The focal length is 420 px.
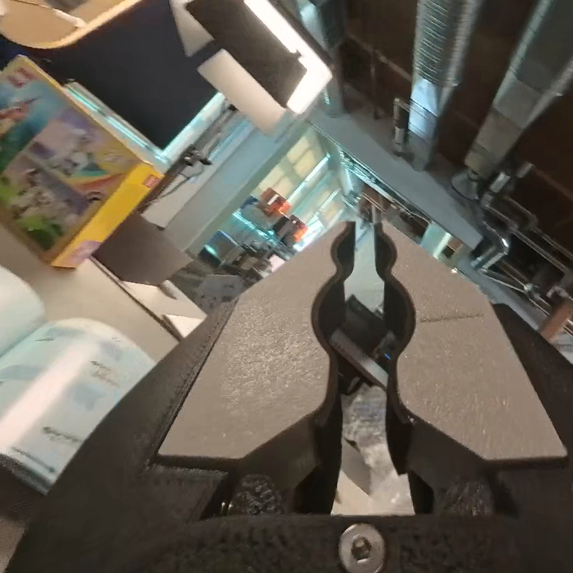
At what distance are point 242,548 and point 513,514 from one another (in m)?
0.04

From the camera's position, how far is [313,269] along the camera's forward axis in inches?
4.23

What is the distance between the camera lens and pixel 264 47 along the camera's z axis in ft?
1.92

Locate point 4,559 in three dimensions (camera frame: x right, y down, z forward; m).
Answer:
(-0.111, 0.111, 0.206)

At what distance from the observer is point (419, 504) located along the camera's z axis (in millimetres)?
379

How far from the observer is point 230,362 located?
0.09m

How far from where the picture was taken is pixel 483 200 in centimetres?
440.1

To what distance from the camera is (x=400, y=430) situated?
0.239 ft

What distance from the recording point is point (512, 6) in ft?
8.99

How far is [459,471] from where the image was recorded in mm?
63

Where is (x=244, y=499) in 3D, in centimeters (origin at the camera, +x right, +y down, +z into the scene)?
(-0.5, 3.0, 6.3)

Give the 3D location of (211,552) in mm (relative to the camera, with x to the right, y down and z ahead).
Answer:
(-8, 32, 55)

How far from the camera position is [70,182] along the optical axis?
1.577 ft
